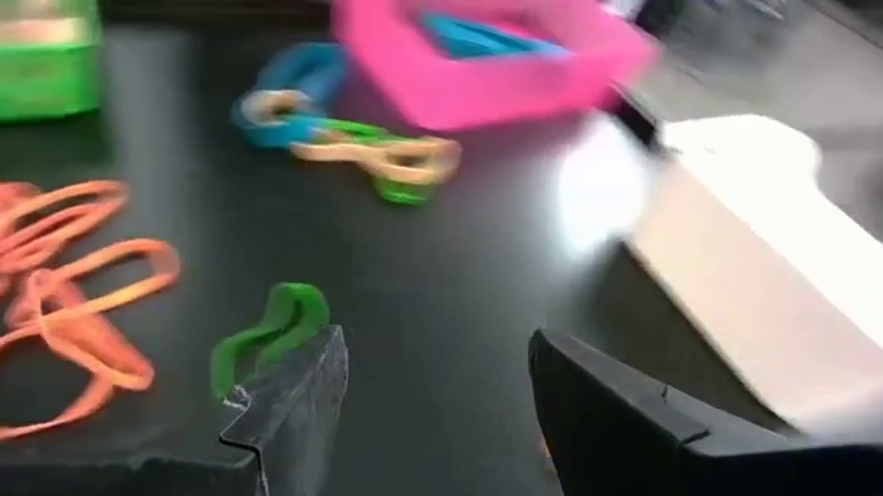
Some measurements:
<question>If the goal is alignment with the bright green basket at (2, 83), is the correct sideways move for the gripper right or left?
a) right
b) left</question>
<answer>b</answer>
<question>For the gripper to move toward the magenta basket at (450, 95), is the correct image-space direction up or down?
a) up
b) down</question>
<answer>a</answer>
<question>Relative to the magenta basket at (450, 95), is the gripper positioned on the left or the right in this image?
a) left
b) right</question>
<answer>a</answer>
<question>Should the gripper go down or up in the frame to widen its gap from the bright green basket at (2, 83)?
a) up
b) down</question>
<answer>b</answer>
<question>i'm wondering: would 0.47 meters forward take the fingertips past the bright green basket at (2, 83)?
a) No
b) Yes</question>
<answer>b</answer>
